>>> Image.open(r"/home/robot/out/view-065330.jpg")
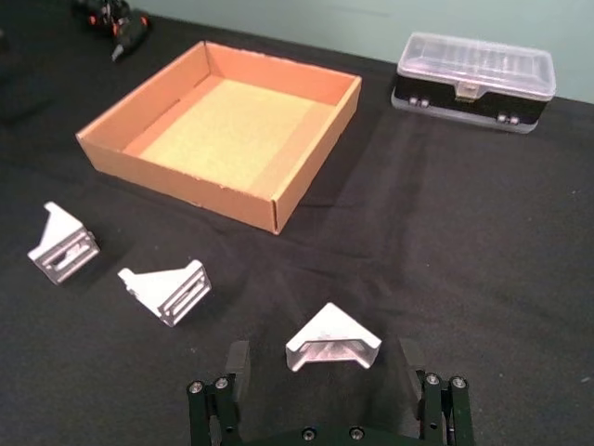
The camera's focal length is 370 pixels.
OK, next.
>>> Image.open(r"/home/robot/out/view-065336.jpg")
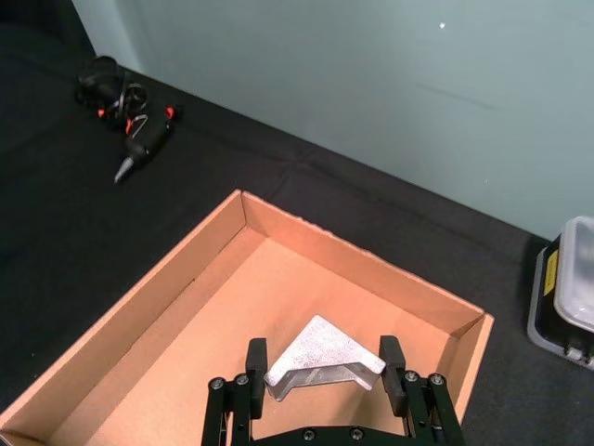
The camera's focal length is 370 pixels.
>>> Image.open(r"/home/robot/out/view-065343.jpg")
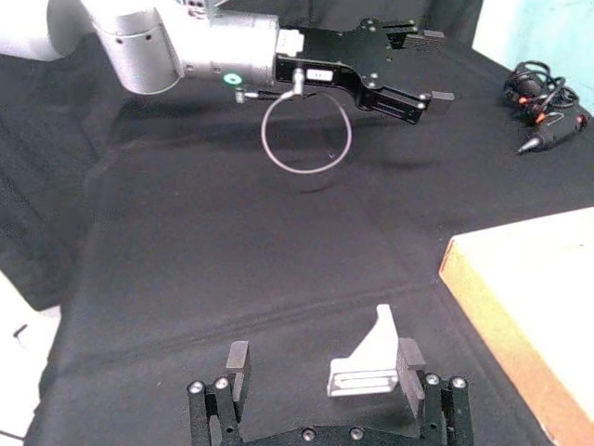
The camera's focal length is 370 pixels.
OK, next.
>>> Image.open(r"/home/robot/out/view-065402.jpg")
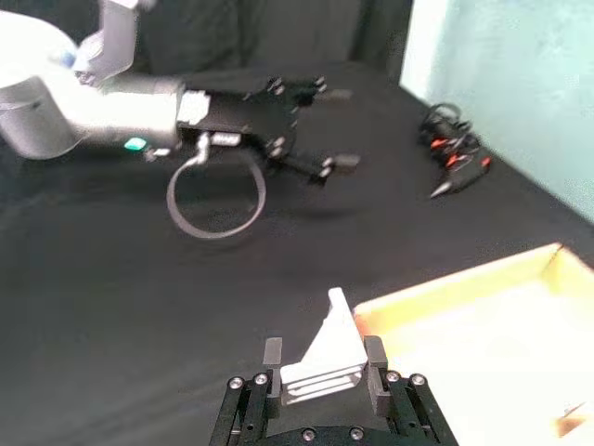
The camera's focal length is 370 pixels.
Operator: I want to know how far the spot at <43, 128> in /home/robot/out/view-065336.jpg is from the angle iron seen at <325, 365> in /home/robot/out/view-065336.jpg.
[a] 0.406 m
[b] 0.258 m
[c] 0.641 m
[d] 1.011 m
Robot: a
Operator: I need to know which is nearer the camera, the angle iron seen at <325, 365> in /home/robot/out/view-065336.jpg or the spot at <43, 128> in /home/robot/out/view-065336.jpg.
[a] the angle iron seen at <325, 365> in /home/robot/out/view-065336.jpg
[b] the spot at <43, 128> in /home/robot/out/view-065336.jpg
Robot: a
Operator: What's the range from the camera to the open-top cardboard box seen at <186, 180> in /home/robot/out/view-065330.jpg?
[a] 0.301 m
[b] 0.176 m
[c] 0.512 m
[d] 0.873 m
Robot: a
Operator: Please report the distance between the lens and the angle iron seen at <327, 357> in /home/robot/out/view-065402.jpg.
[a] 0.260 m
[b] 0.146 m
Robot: b
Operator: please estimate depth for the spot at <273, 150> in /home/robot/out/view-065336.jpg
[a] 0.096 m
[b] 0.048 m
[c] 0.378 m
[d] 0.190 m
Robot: c
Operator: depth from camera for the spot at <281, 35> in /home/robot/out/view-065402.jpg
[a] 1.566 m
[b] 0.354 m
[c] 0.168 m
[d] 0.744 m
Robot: d
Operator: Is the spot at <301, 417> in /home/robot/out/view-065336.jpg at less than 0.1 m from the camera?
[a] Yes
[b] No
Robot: b
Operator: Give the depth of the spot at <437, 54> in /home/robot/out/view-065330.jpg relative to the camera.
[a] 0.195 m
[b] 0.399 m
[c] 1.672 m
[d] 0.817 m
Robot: b
